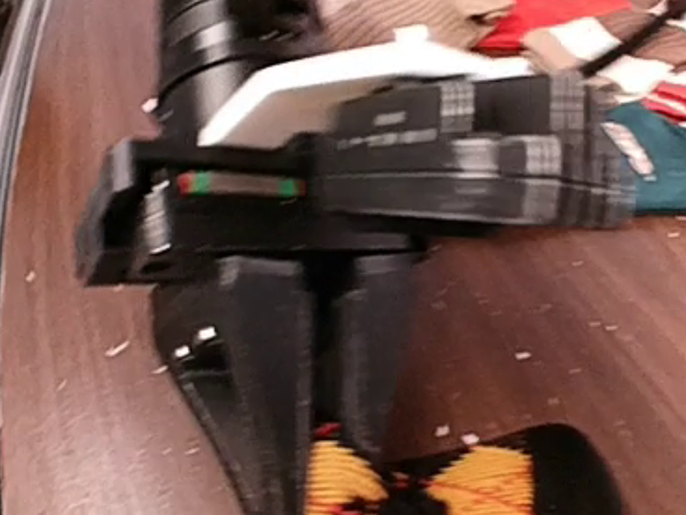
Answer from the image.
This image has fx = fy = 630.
### Find the depth of point (x=120, y=111). No need to be exact. Use a full sentence.
Measured from the camera, point (x=120, y=111) is 35 centimeters away.

### Of the two, point (x=19, y=41) and point (x=295, y=135), which is closest to the camera? Use a full sentence.
Of point (x=19, y=41) and point (x=295, y=135), nearest the camera position is point (x=295, y=135).

### Which is further off, point (x=582, y=336) or point (x=340, y=56)? Use a full sentence.
Of the pair point (x=582, y=336) and point (x=340, y=56), the one farther out is point (x=582, y=336).

### Quick sanity check: point (x=71, y=385) more than 50 centimeters out from the camera? (Y/N)
N.

